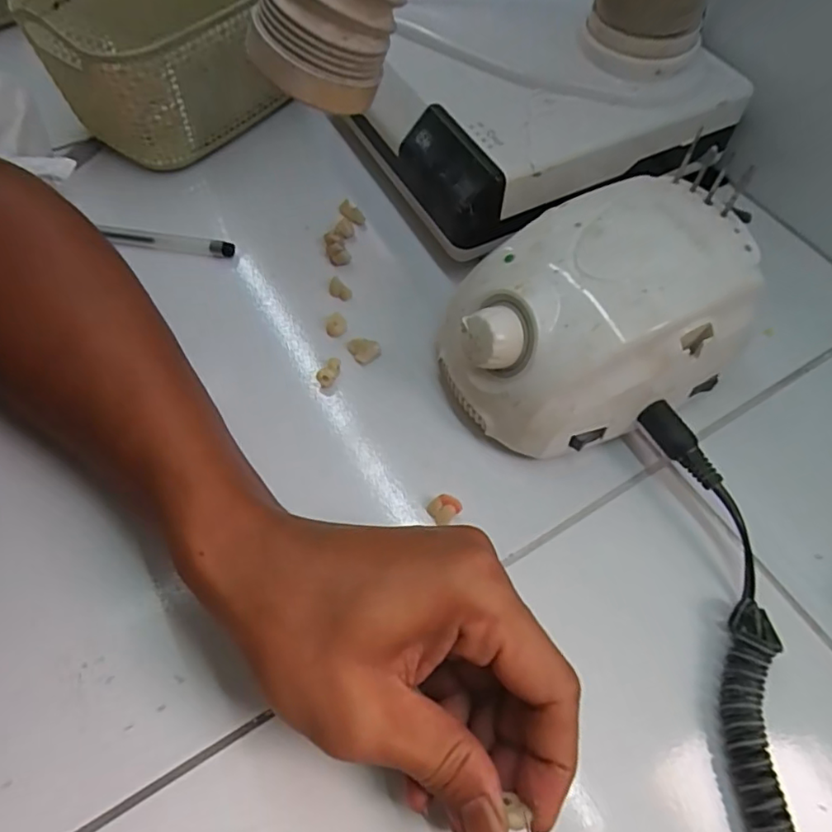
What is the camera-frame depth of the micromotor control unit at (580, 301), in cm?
28.5
